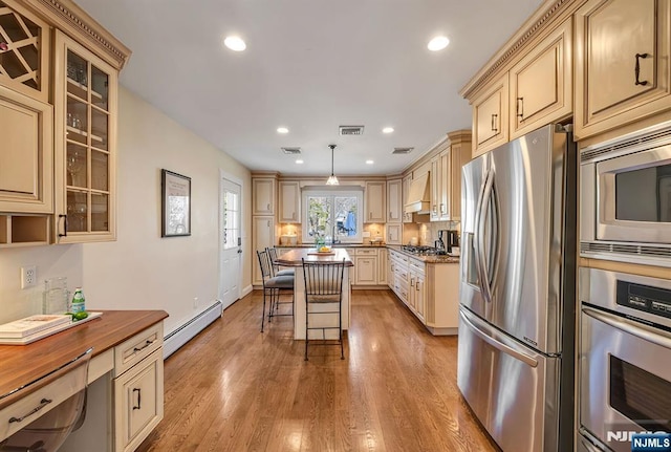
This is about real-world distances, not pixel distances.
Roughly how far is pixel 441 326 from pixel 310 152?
3.22m

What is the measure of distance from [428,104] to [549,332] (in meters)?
2.29

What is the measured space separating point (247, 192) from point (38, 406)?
548 cm

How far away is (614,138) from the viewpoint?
1.26 metres

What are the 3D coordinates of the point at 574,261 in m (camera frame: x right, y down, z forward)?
(1.17, 0.18, 1.51)

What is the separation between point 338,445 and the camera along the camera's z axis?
1983 mm

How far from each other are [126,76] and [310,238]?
5.08 meters

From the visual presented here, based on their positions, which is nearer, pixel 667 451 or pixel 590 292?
pixel 667 451

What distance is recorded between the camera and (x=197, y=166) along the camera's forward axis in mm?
4090

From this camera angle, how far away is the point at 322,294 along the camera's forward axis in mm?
3582

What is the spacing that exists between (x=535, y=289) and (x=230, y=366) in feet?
9.16

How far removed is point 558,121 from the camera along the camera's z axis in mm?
1606

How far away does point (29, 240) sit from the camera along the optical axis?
1.62m

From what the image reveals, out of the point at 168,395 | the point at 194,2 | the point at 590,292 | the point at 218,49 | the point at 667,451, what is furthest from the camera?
the point at 168,395

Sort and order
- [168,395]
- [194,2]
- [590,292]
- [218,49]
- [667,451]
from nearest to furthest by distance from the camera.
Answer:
[667,451] < [590,292] < [194,2] < [218,49] < [168,395]

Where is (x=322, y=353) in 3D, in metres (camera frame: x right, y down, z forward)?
(-0.15, 1.43, 3.41)

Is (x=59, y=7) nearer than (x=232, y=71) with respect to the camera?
Yes

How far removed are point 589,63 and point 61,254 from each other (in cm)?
312

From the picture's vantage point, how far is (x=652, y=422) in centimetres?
113

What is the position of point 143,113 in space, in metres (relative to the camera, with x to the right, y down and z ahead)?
(-1.83, -1.07, 2.91)

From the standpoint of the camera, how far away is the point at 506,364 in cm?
180

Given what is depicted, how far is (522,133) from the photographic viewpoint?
75.7 inches

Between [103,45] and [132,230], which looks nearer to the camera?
[103,45]
